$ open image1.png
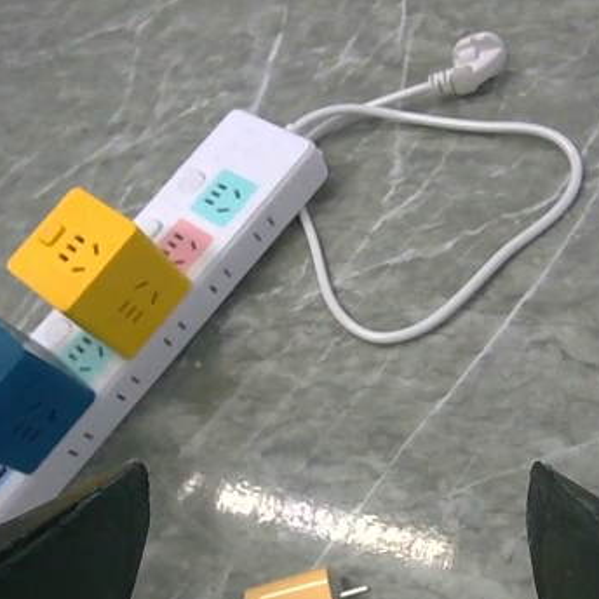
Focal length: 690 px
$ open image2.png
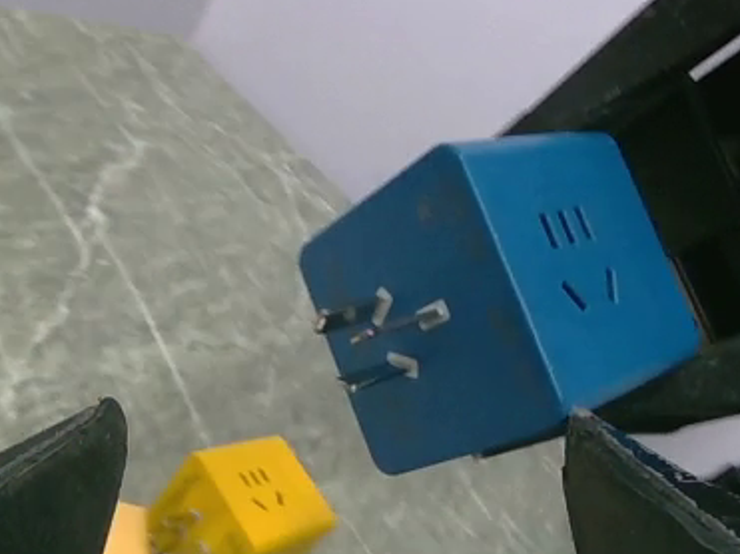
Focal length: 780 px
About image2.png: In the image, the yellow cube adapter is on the left.
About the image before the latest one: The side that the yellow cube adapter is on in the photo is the left.
